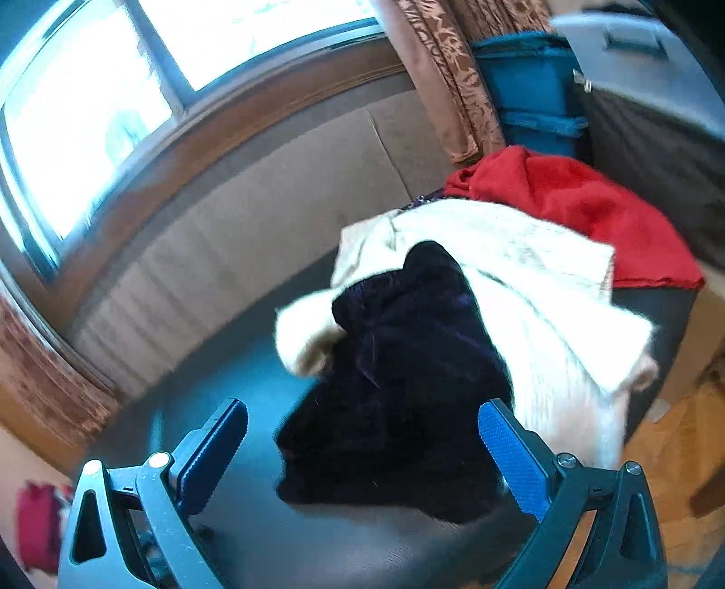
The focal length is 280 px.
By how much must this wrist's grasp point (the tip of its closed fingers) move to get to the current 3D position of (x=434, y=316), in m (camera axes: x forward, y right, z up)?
(0.039, 0.045, 0.032)

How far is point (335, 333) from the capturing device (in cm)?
28.3

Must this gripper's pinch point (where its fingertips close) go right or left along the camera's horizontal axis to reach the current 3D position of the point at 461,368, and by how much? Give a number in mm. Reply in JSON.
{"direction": "right", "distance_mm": 57}

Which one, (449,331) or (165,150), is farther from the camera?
(165,150)

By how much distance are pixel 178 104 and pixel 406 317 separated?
76.0 cm

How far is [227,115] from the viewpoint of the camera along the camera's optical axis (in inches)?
19.56

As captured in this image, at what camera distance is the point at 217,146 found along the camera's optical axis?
20.84 inches

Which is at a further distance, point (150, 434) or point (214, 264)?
point (214, 264)

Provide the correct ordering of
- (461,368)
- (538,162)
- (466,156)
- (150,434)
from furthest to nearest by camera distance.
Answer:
(466,156) > (150,434) > (538,162) > (461,368)

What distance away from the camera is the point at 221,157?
0.54 m

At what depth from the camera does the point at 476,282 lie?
16.7 cm

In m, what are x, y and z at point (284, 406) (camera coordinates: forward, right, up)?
(0.329, -0.097, -0.123)

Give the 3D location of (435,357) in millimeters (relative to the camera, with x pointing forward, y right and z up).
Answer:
(158, 45, -28)

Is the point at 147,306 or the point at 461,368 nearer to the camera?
the point at 461,368

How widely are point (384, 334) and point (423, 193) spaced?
0.70 m

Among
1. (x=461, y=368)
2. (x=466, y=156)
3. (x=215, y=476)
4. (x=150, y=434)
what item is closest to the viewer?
(x=215, y=476)

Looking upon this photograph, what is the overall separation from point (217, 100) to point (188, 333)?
66.8 cm

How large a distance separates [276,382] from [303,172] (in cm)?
52.0

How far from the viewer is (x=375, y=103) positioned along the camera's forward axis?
57.8cm

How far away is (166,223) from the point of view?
0.56 m

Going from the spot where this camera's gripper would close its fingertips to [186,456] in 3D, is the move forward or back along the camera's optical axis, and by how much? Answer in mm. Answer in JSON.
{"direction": "back", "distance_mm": 67}

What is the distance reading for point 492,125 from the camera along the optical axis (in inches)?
19.27

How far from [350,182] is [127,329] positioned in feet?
2.65

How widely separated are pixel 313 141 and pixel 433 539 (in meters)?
0.76

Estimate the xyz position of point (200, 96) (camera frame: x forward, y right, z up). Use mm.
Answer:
(447, -397, 532)

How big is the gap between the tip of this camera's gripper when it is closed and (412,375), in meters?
0.04

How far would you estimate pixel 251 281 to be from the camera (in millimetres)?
731
